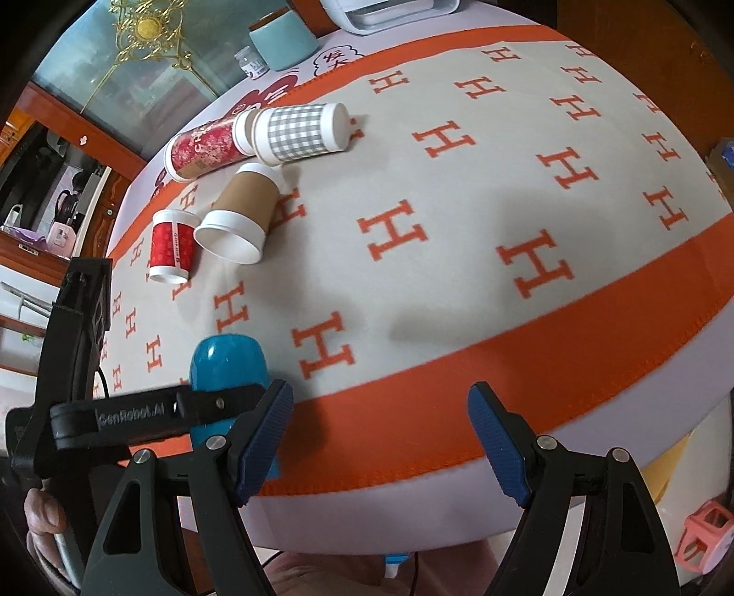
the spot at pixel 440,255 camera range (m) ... 0.209
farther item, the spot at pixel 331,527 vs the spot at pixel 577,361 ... spot at pixel 331,527
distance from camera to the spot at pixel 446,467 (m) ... 0.173
